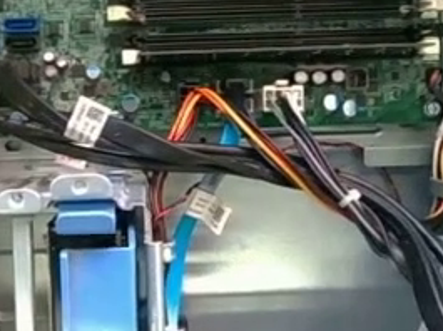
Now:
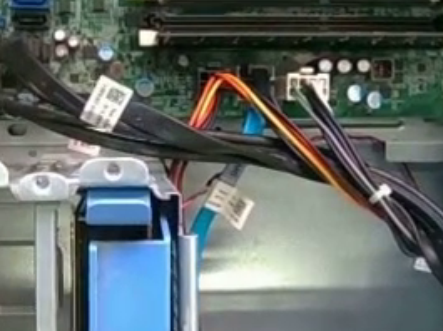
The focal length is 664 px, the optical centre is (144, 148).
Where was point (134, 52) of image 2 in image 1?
[120, 70]
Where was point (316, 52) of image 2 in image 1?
[293, 65]
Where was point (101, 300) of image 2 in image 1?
[72, 302]
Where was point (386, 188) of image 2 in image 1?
[356, 192]
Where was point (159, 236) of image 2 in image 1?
[126, 244]
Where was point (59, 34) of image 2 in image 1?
[48, 55]
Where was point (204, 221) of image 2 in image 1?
[186, 228]
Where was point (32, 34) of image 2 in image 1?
[23, 56]
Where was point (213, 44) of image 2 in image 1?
[193, 60]
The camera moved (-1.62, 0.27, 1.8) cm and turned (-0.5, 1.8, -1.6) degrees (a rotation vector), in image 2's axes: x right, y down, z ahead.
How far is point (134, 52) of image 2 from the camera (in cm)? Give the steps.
Match in image 1: (120, 70)
Lens distortion: small
Without the rotation = (120, 70) rotated by (0.5, -1.8, 1.6) degrees = (101, 63)
Shift in x = 101 - 134 = -33 px
Pixels from centre = 101 - 144 = -43 px
Depth = (focal length * move right - pixels from centre * move ahead) / shift = (664 * (-1.62) - (-43) * 1.8) / (-33) = (-1075.68 - (-77.4)) / (-33) = -998.28 / (-33) = 30.3 cm
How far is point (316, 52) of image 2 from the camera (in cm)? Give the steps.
Match in image 1: (293, 65)
Lens distortion: small
Without the rotation = (293, 65) rotated by (0.5, -1.8, 1.6) degrees = (274, 64)
Shift in x = 274 - 316 = -42 px
Pixels from centre = 274 - 144 = 130 px
Depth = (focal length * move right - pixels from centre * move ahead) / shift = (664 * (-1.62) - 130 * 1.8) / (-42) = (-1075.68 - 234) / (-42) = -1309.68 / (-42) = 31.2 cm
